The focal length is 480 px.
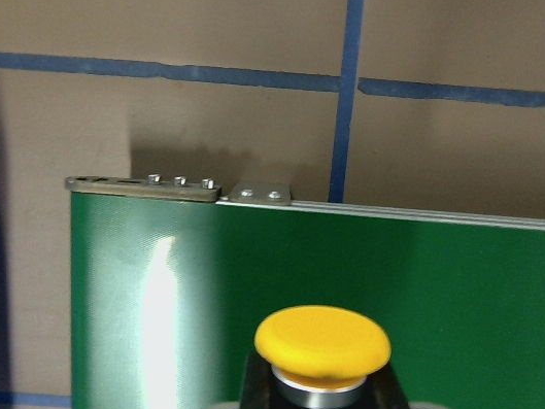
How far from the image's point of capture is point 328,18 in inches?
11.81

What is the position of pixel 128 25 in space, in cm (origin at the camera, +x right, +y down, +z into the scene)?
(-9.1, -11.3, 30.5)

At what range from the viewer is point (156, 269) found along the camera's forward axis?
0.858ft

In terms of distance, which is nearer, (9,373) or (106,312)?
(106,312)

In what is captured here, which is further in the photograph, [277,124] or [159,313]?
[277,124]

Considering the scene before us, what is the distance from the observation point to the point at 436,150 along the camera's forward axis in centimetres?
31.2

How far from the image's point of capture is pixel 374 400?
124 millimetres

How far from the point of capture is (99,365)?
274mm

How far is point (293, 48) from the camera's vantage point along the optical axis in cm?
30.4

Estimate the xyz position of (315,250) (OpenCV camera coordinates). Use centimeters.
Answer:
(2.3, 2.5, 25.6)

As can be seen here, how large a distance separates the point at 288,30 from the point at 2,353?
1.001ft

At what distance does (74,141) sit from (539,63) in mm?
305

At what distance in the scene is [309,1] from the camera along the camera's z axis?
29.9 centimetres

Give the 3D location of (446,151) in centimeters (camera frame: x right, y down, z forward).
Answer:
(11.5, -3.5, 31.2)

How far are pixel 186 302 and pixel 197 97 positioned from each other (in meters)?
0.132

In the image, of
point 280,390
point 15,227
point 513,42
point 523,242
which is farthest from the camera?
point 15,227

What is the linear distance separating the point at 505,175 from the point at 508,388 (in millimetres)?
135

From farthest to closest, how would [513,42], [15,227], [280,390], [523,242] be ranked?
[15,227] > [513,42] > [523,242] > [280,390]

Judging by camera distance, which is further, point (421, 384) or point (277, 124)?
point (277, 124)

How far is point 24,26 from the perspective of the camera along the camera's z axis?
0.307m

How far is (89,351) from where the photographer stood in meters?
0.272

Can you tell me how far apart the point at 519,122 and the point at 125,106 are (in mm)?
257

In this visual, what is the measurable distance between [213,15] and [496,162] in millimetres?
206
